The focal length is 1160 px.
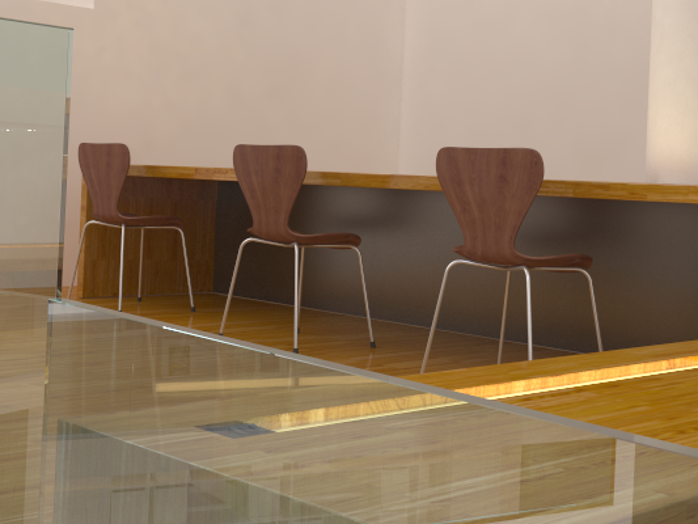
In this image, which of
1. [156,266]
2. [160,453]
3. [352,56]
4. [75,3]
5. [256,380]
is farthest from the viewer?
[352,56]

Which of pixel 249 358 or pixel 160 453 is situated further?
pixel 160 453

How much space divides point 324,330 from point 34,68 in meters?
3.00

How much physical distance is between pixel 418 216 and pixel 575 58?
2080mm

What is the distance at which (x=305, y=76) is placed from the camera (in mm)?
6733

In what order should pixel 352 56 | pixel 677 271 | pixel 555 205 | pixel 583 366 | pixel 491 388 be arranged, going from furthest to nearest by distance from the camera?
pixel 352 56 > pixel 555 205 > pixel 677 271 > pixel 583 366 > pixel 491 388

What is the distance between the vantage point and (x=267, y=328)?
4.51m

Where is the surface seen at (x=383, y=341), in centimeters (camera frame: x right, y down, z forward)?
(12, 29, 428)

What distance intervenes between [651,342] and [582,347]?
0.29 metres

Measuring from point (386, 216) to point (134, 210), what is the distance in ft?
4.18

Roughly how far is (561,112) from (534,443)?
566 cm

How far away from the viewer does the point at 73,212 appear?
18.9 ft

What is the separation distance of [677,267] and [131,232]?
260 centimetres

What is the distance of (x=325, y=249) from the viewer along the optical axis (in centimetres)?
515

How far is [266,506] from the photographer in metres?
1.21

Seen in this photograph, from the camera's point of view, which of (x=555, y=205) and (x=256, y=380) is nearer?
(x=256, y=380)

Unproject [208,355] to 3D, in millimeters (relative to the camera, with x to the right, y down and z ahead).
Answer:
(-155, 103, 1300)

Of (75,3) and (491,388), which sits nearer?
(491,388)

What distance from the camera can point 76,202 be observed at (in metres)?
5.77

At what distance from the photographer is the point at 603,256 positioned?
4102 mm

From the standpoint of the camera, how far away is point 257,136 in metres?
6.52

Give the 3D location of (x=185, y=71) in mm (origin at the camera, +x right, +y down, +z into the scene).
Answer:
(-873, -1016, 6149)

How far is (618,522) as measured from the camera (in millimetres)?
866
